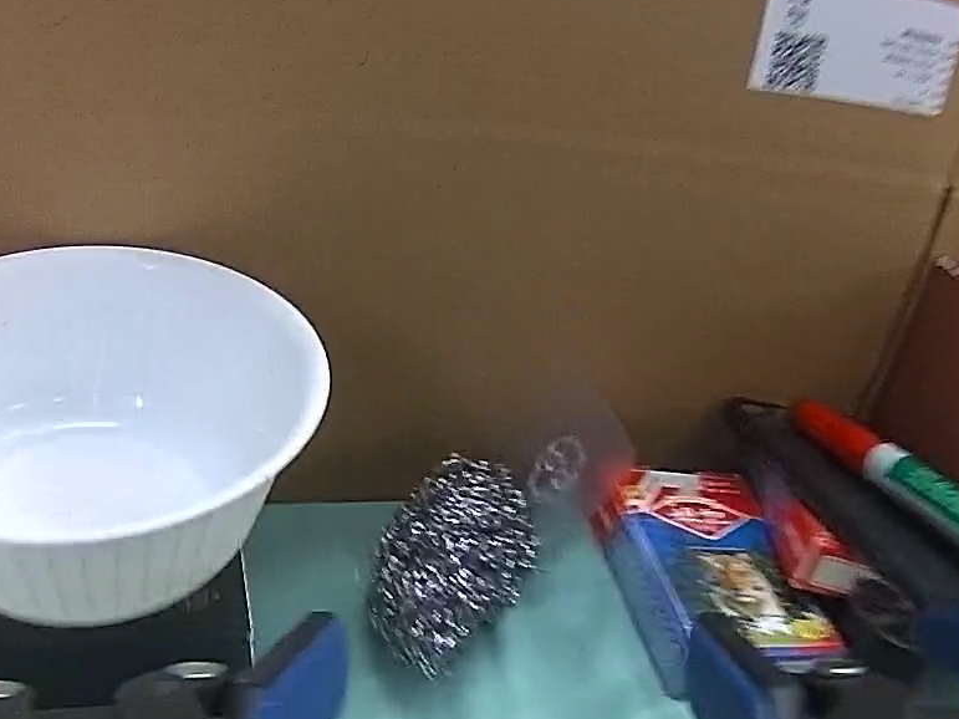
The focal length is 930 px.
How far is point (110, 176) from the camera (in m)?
0.227
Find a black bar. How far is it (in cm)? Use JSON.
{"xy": [893, 547], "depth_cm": 26.8}
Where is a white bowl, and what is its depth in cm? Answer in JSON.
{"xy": [82, 422], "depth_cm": 23.1}
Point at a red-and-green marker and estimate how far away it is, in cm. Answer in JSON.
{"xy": [955, 508], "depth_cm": 27.6}
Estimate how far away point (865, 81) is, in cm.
27.1
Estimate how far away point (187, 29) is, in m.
0.212
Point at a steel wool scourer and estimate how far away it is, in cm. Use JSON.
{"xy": [454, 575], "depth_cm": 24.1}
